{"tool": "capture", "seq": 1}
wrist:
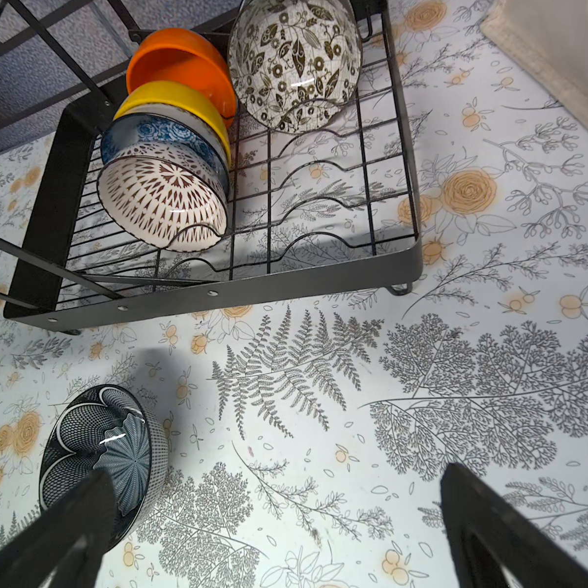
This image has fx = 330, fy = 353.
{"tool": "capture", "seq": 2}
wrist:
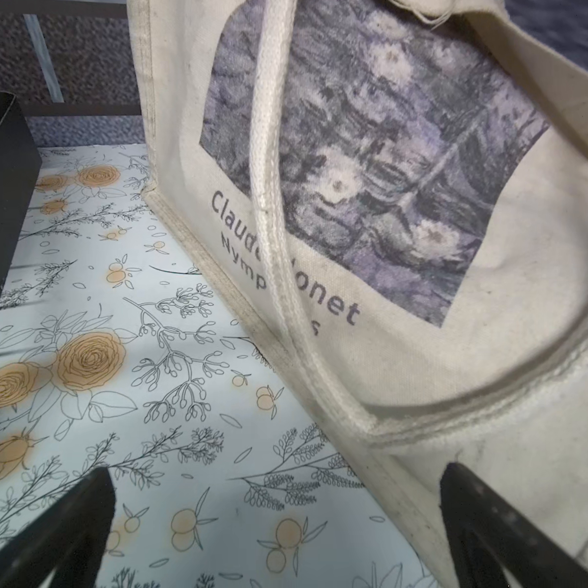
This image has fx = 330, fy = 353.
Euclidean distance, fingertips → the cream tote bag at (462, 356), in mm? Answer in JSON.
{"answer_mm": 90}

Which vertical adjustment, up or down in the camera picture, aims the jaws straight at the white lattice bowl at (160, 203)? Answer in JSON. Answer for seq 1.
{"answer": "up"}

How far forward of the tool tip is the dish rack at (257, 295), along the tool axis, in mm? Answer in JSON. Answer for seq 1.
{"answer_mm": 173}

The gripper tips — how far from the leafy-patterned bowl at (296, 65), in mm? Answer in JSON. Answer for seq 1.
{"answer_mm": 352}

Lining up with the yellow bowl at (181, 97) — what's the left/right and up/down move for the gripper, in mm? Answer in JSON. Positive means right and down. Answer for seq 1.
{"right_mm": -84, "down_mm": -103}

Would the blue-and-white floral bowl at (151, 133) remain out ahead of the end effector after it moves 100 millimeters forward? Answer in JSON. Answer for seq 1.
{"answer": true}

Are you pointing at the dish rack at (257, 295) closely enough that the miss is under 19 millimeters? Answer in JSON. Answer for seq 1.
{"answer": false}

